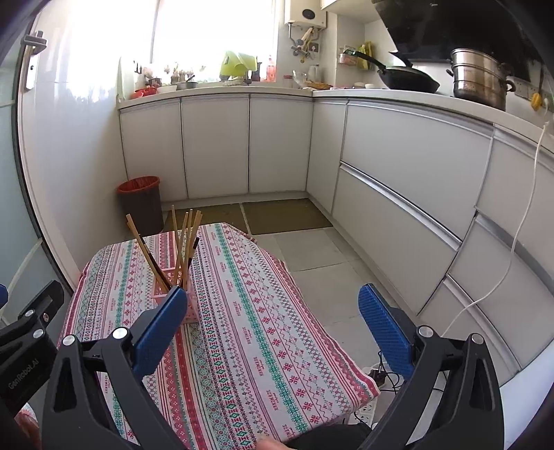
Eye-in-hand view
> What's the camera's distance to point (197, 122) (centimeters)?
~106.3 centimeters.
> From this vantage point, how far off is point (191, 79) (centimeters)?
~121.0 centimeters.
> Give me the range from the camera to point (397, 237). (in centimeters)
~68.8 centimeters.
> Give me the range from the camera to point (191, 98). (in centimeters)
~97.5 centimeters.
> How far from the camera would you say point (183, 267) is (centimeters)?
~36.6 centimeters.
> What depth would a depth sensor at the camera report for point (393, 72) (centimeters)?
~66.0 centimeters.
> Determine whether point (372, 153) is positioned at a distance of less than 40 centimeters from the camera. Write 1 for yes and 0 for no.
0
